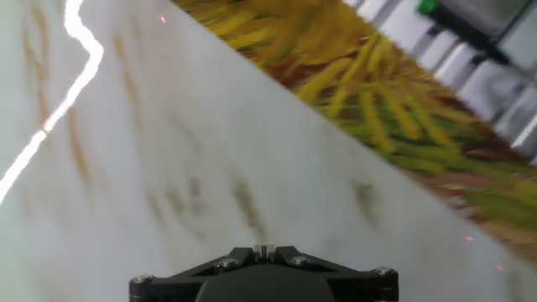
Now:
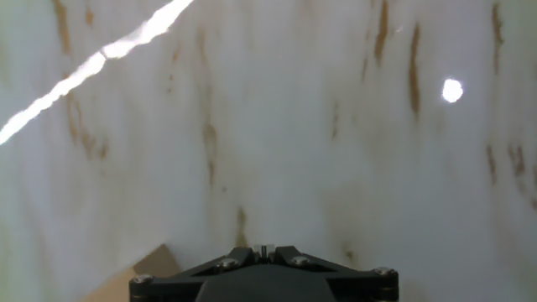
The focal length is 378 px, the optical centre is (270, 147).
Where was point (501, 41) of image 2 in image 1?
[137, 104]
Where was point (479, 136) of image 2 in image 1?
[138, 188]
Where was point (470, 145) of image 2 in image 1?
[133, 197]
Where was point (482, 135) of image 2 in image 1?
[140, 187]
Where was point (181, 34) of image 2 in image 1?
out of view
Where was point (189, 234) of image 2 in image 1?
out of view
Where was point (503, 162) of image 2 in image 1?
[162, 205]
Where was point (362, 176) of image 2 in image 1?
[54, 245]
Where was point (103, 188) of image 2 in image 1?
out of view
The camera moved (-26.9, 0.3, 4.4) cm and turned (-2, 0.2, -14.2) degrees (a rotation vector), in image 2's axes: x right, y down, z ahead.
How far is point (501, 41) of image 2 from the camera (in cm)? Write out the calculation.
Same point in image 1: (137, 104)
Lens distortion: small
Corrected for the turn = (137, 104) rotated by (2, -0.2, 14.2) degrees = (151, 59)
Shift in x = 151 - 501 = -350 px
Pixels from centre = 151 - 270 = -119 px
Depth = (focal length * move right - pixels from centre * move ahead) / shift = (378 * (-26.9) - (-119) * 4.4) / (-350) = (-10168.2 - (-523.6)) / (-350) = -9644.6 / (-350) = 27.6 cm
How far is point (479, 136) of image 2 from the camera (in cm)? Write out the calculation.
Same point in image 1: (138, 188)
Lens distortion: small
Corrected for the turn = (138, 188) rotated by (2, -0.2, 14.2) degrees = (132, 141)
Shift in x = 132 - 479 = -347 px
Pixels from centre = 132 - 270 = -138 px
Depth = (focal length * move right - pixels from centre * move ahead) / shift = (378 * (-26.9) - (-138) * 4.4) / (-347) = (-10168.2 - (-607.2)) / (-347) = -9561 / (-347) = 27.6 cm
